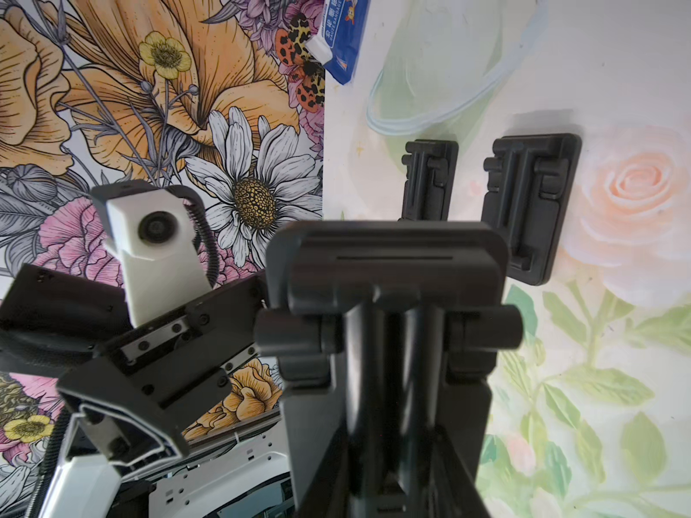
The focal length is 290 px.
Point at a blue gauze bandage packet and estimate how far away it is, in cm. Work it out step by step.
Location: (334, 45)
Opposite edges: (318, 32), (360, 43)
Size in pixels = √((360 − 318)² + (43 − 32)²) = 43 px
Real size ≈ 6.8 cm
Distance = focal length × real size / size in pixels = 290 × 6.8 / 43 = 45.9 cm
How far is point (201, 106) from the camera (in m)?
0.509
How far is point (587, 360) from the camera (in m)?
0.235
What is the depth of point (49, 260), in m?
0.476
